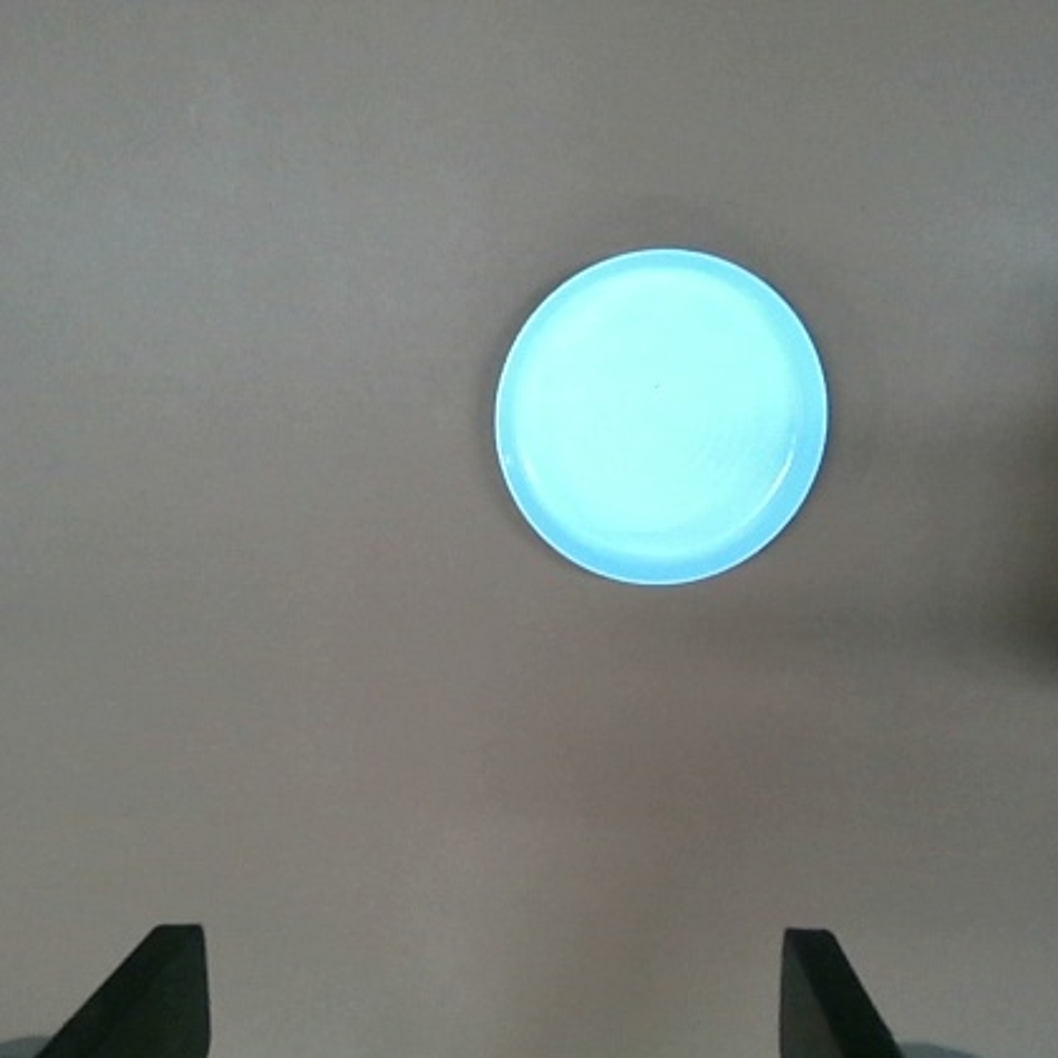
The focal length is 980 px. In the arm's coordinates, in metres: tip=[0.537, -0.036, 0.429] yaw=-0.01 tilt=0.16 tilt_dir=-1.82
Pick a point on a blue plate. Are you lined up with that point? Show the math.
Blue plate: pixel (661, 396)
Where the gripper would land: (564, 549)
Gap right in the picture ≈ 0.056 m
Gap up in the picture ≈ 0.087 m
Picture right, in the arm's axes = (cos(yaw), sin(yaw)) = (cos(-0.01), sin(-0.01)) = (1.000, -0.010)
Picture up, in the arm's axes = (-sin(yaw), cos(yaw)) = (0.010, 1.000)
Move = gap right × picture right + gap up × picture up = 0.056 × (1.000, -0.010) + 0.087 × (0.010, 1.000) = (0.057, 0.086) m
Target = tip + move = (0.537, -0.036) + (0.057, 0.086) = (0.594, 0.050) m
Distance to move = √(0.057² + 0.086²) = 0.103 m
Lined up (within 0.02 m)? 0.103 ≥ 0.02, so no
